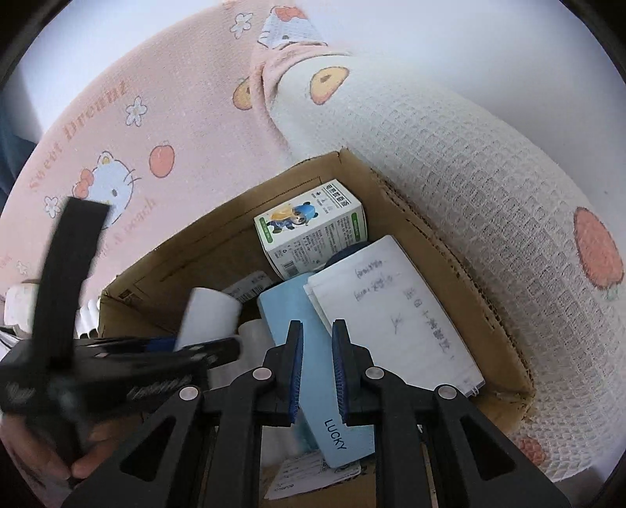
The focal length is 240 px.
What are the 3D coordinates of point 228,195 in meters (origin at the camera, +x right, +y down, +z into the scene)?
(-0.169, -0.137, 0.455)

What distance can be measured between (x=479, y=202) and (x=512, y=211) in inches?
0.73

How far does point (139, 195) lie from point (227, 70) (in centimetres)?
31.8

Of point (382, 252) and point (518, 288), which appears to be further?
point (382, 252)

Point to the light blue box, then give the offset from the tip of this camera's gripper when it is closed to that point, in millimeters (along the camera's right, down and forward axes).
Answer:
[310,352], offset (-3, 30, 41)

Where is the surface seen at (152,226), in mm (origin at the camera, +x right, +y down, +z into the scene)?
(-355, -81, 446)

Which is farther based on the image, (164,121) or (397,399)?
(164,121)

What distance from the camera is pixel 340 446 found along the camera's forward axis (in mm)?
131

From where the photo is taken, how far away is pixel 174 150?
390mm

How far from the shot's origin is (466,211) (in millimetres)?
106

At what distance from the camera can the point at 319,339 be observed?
17.4 centimetres

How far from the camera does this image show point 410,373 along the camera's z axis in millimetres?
134

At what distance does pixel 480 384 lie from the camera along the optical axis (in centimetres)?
11.6

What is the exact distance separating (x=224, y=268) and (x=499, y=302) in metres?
0.240

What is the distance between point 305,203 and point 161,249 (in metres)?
0.142

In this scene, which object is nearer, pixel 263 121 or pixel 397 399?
pixel 397 399

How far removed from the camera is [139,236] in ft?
1.457

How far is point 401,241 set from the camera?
0.543ft
